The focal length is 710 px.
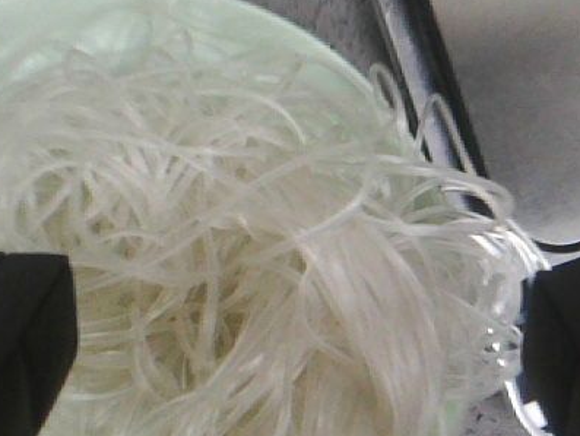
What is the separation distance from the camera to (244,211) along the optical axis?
165 mm

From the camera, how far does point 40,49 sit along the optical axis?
19.5 centimetres

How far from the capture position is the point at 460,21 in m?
0.193

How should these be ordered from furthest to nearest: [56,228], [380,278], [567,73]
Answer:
[567,73], [56,228], [380,278]

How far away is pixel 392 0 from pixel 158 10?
0.070 meters

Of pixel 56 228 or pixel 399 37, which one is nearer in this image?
pixel 56 228

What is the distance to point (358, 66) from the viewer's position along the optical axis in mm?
222

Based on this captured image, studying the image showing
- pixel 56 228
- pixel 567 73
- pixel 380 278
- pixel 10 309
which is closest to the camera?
pixel 10 309

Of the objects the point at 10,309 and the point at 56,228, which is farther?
the point at 56,228

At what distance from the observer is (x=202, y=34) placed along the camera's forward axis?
20.3 centimetres

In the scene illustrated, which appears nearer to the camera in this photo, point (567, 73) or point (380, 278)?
point (380, 278)

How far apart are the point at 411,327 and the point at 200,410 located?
46 millimetres

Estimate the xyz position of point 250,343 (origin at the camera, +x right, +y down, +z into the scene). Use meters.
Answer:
(-0.008, 0.025, 0.149)

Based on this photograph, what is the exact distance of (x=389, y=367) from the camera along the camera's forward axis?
0.147 meters

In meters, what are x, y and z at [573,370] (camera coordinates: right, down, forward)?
(0.035, 0.019, 0.090)

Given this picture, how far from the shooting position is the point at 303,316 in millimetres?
148

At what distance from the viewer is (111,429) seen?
0.157 meters

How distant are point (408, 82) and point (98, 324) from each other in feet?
0.363

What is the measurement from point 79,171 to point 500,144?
11.0 centimetres

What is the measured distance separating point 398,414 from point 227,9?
116 millimetres

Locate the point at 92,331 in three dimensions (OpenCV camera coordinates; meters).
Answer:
(-0.042, 0.024, 0.159)

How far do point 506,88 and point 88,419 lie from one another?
133 mm

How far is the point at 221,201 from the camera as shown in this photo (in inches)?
6.64
